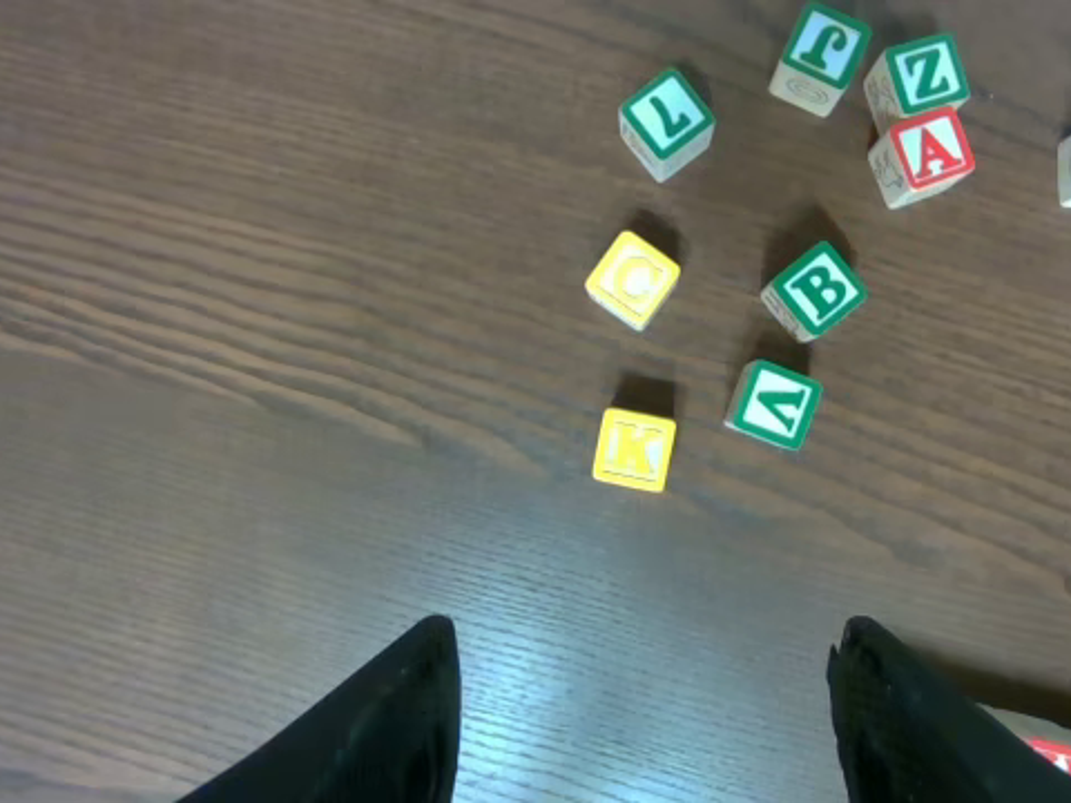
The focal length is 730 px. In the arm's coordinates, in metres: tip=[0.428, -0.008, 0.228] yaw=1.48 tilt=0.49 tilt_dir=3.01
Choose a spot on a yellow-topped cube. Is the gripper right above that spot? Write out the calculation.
Yellow-topped cube: at (639, 436)
Where the gripper would land: (628, 493)
Offset right in the image ≈ 0.004 m
Offset up in the image ≈ 0.026 m
Image right, in the arm's axes = (cos(yaw), sin(yaw)) = (cos(1.48), sin(1.48)) = (0.091, 0.996)
Image up, in the arm's axes = (-sin(yaw), cos(yaw)) = (-0.996, 0.091)
Move = offset right × image right + offset up × image up = 0.004 × (0.091, 0.996) + 0.026 × (-0.996, 0.091) = (-0.026, 0.006) m
New position = tip + move = (0.428, -0.008) + (-0.026, 0.006) = (0.402, -0.002) m
Distance to move = √((-0.026)² + 0.006²) = 0.027 m
Lined up (within 0.02 m)? 0.027 ≥ 0.02, so no
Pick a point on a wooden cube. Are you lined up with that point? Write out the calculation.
Wooden cube: at (817, 68)
Where the gripper would land: (628, 493)
Offset right in the image ≈ 0.077 m
Offset up in the image ≈ 0.180 m
Image right, in the arm's axes = (cos(yaw), sin(yaw)) = (cos(1.48), sin(1.48)) = (0.091, 0.996)
Image up, in the arm's axes = (-sin(yaw), cos(yaw)) = (-0.996, 0.091)
Move = offset right × image right + offset up × image up = 0.077 × (0.091, 0.996) + 0.180 × (-0.996, 0.091) = (-0.172, 0.093) m
New position = tip + move = (0.428, -0.008) + (-0.172, 0.093) = (0.256, 0.085) m
Distance to move = √((-0.172)² + 0.093²) = 0.196 m
Lined up (within 0.02 m)? 0.196 ≥ 0.02, so no
